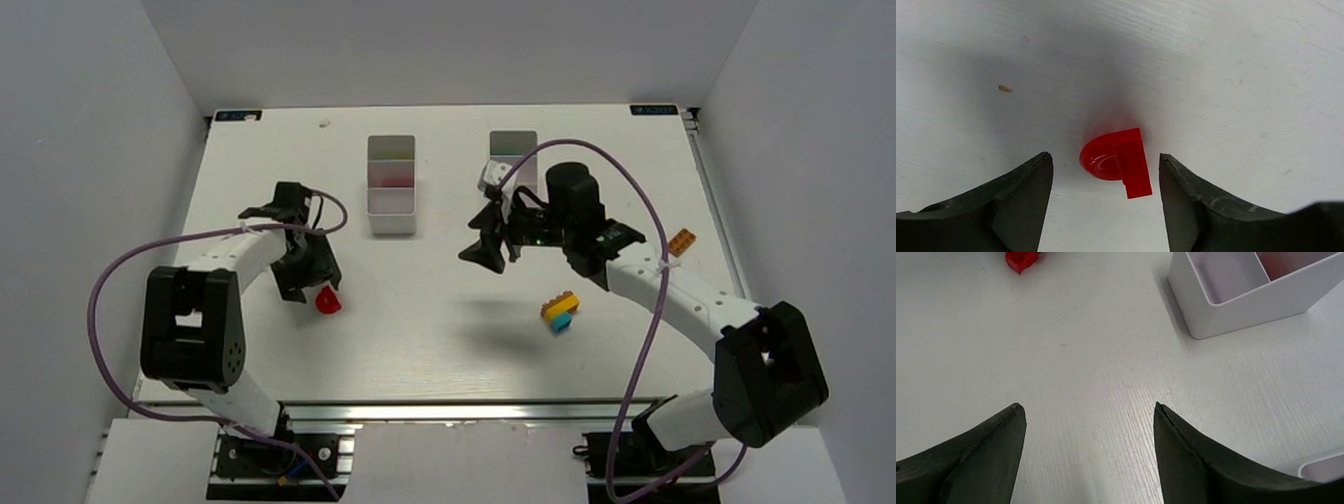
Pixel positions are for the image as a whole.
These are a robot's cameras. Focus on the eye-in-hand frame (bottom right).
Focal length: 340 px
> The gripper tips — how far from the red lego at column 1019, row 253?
11.7 in.
